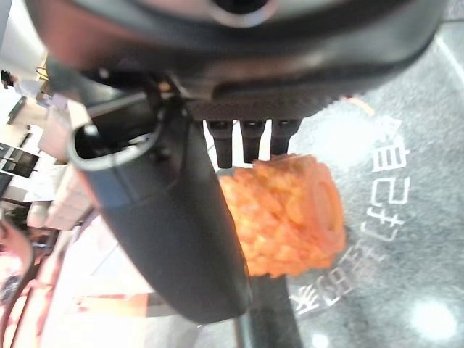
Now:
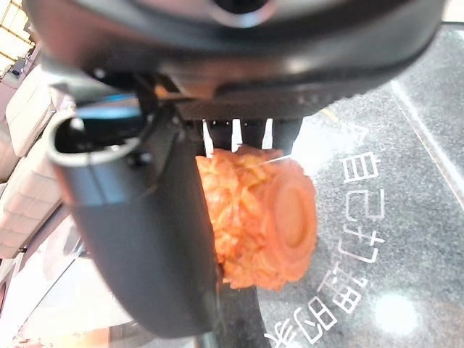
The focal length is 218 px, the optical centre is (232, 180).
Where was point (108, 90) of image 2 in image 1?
moved
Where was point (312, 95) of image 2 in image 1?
on the gripper
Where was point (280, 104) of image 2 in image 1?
on the gripper
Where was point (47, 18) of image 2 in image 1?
on the gripper
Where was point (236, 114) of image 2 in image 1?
on the gripper
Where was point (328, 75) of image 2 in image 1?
on the gripper
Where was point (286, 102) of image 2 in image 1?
on the gripper
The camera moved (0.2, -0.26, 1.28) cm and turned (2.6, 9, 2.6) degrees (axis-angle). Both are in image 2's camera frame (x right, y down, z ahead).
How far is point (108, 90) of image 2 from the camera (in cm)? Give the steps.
Match in image 1: it moved, so can't triangulate
Estimated depth ≈ 4.5 cm
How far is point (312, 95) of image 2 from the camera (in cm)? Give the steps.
Match in image 1: it moves with the camera, so can't triangulate
Estimated depth ≈ 5.4 cm
